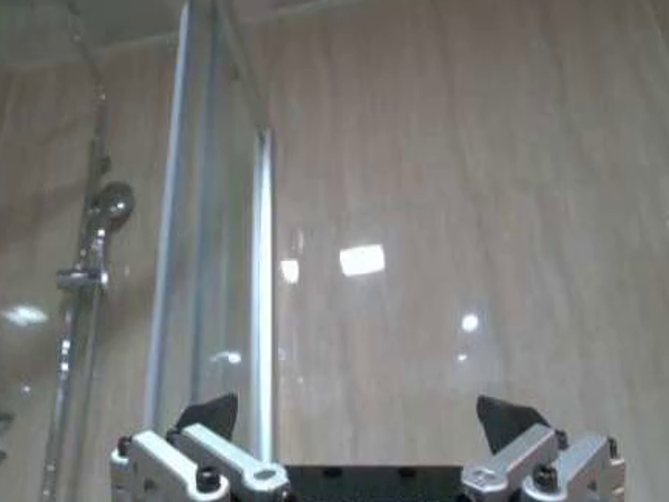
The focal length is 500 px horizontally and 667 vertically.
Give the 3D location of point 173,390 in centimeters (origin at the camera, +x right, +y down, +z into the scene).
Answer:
(-23.9, 15.3, 73.8)

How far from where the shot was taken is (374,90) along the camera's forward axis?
1.419 metres

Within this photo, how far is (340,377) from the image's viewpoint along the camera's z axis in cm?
115.7

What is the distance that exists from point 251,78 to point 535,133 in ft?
2.437

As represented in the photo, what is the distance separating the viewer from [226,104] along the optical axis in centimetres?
111.7

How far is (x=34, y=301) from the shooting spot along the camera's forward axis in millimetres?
1314

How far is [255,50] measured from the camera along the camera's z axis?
1.514 meters

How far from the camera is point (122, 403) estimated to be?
1204 millimetres

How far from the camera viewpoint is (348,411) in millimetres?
1129

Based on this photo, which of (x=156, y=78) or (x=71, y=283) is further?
(x=156, y=78)

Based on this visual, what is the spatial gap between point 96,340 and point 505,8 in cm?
132.7

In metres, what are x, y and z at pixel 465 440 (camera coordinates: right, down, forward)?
(0.279, 0.303, 1.076)

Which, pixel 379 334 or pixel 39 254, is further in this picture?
pixel 39 254

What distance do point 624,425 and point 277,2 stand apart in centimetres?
125.0

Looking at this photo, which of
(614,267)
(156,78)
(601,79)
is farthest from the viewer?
(156,78)

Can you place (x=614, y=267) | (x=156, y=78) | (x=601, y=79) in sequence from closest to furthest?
(x=614, y=267) < (x=601, y=79) < (x=156, y=78)

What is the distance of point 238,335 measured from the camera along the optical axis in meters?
1.082

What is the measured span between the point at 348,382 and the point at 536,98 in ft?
2.507

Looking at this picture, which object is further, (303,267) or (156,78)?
(156,78)

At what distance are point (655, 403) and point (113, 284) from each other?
1.293 m

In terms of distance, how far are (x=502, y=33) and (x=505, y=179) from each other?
373 millimetres

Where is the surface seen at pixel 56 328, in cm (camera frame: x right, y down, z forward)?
(-72.2, 14.8, 128.4)

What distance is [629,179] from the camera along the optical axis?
1231 millimetres
